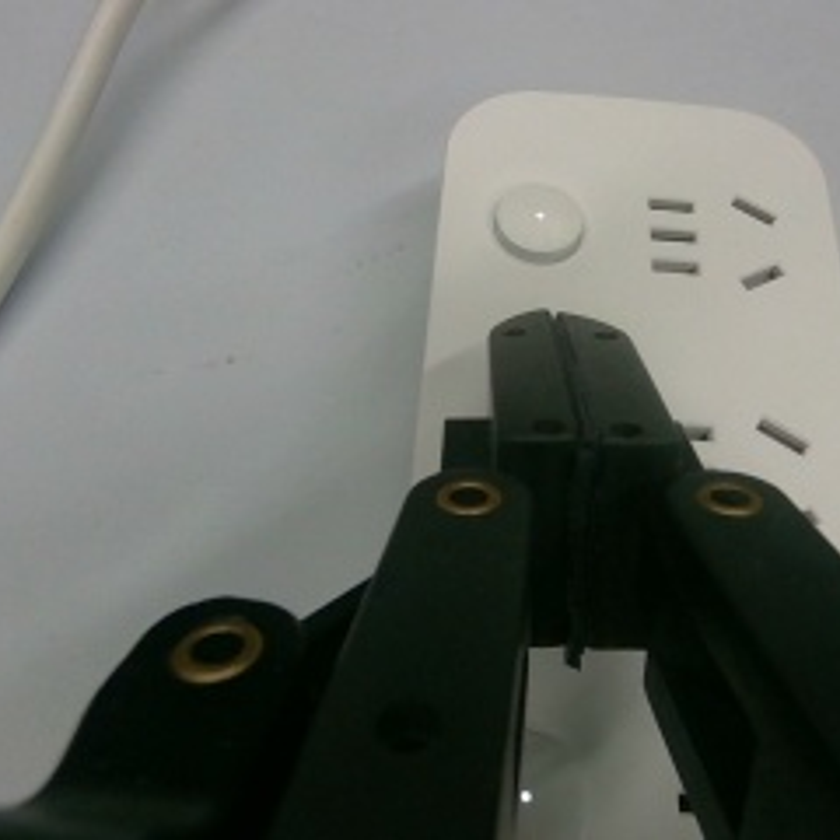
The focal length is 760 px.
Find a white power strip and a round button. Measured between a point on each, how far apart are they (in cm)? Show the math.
White power strip: at (638, 215), depth ≈ 13.0 cm
Round button: at (537, 218), depth ≈ 12.6 cm
Offset across the image ≈ 1.8 cm
Depth offset = 13.0 - 12.6 = 0.4 cm
Straight-line distance = sqrt(offset across the image^2 + depth offset^2) = sqrt(1.8^2 + 0.4^2) = 1.8 cm
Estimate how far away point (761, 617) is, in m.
0.061
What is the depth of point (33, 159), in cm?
15.2
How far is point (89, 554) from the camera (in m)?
0.130
